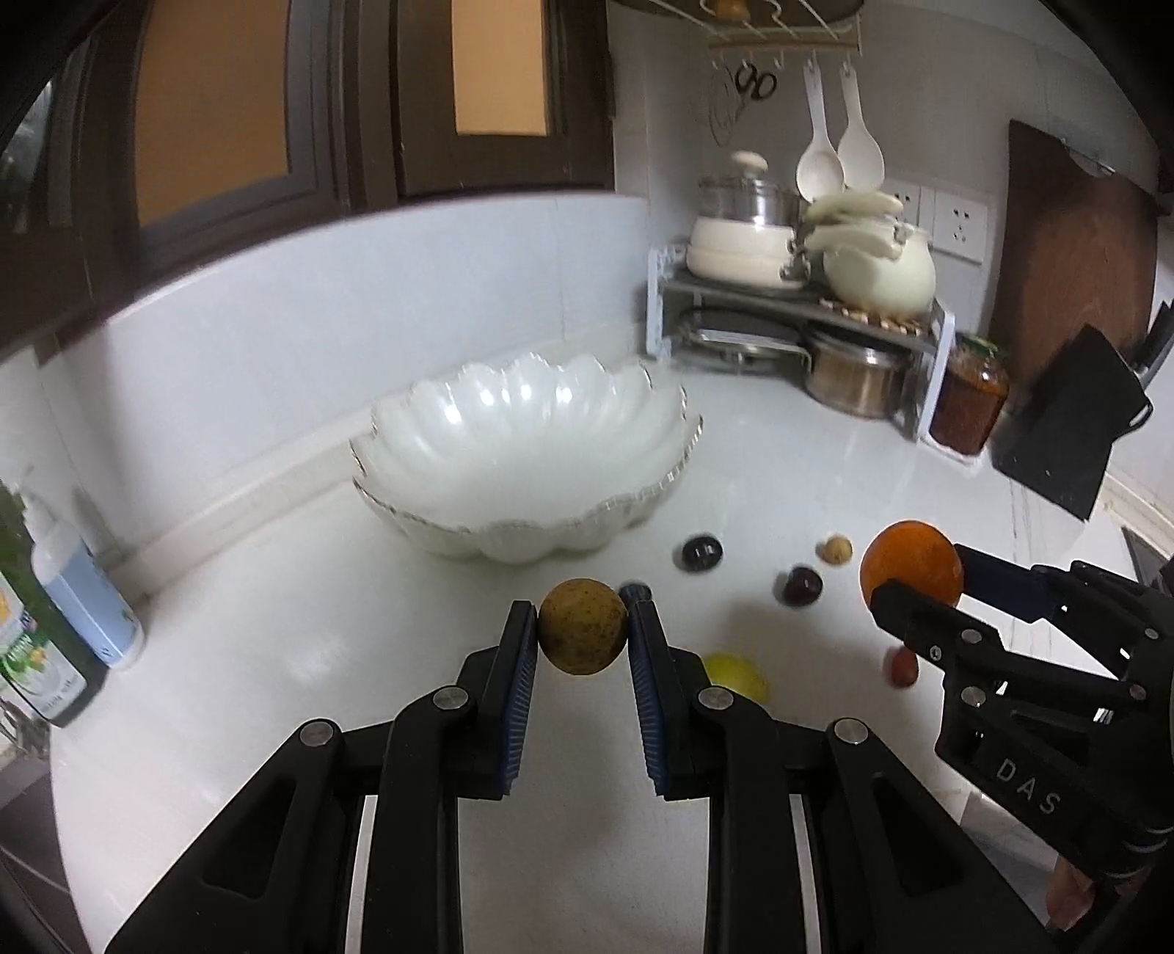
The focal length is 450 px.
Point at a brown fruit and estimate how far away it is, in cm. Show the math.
Location: (584, 624)
Edge pixels: (580, 676), (585, 578)
Apparent span = √((585 - 580)² + (676 - 578)²) = 98 px
True span ≈ 2.7 cm
Distance = focal length · true span / apparent span = 450 · 2.7 / 98 = 12.4 cm
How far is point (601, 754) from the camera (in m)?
0.206
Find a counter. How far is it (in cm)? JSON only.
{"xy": [221, 661], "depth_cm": 23.7}
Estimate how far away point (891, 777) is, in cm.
4.8
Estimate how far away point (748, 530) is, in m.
0.341
